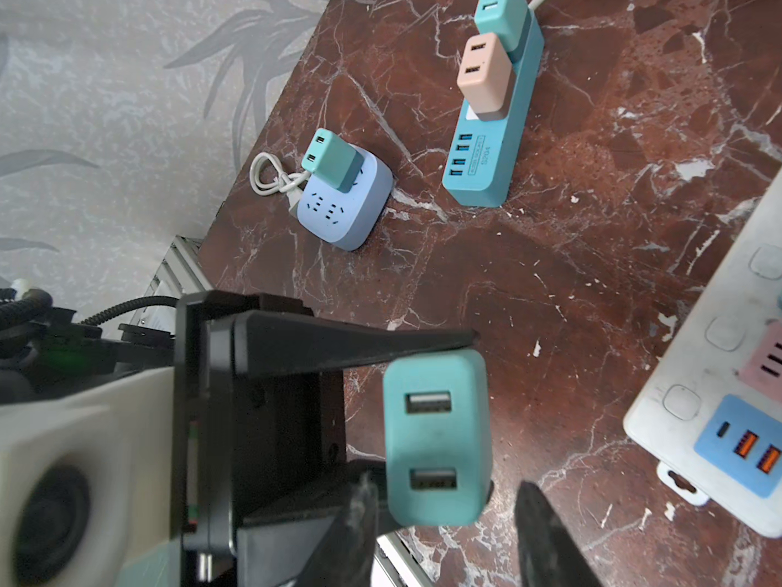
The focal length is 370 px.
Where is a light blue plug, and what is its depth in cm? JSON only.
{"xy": [500, 16], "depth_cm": 27.8}
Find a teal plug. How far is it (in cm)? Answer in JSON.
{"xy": [438, 422], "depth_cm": 9.8}
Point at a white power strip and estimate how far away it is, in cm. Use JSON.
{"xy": [718, 339], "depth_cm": 20.4}
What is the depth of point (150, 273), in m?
0.625
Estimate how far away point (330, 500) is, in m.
0.125
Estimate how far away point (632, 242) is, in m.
0.266
